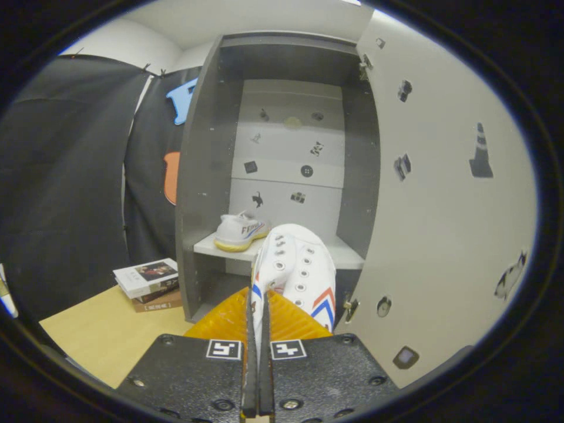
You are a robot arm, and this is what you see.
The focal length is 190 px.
Measure the straight-line distance from the point at (235, 183) to the grey shoe cabinet at (207, 176). A rough figure will do.
The estimated distance from the grey shoe cabinet at (207, 176) to the point at (235, 183) is 18 cm.
dist the point at (398, 255) to the point at (256, 96)? A rough figure will do.
As the crow flies, the point at (398, 255) to the point at (256, 96) is 66 cm.
Measure the point at (388, 333) to the point at (166, 344), straight line. A rough figure will do.
The point at (388, 333) and the point at (166, 344) sit about 26 cm from each other.
What's the front-to-back distance from the grey shoe cabinet at (207, 176) to the point at (235, 183), relative to the camera? A rough figure will do.
The point at (235, 183) is more remote from the camera than the grey shoe cabinet at (207, 176) by 18 cm.
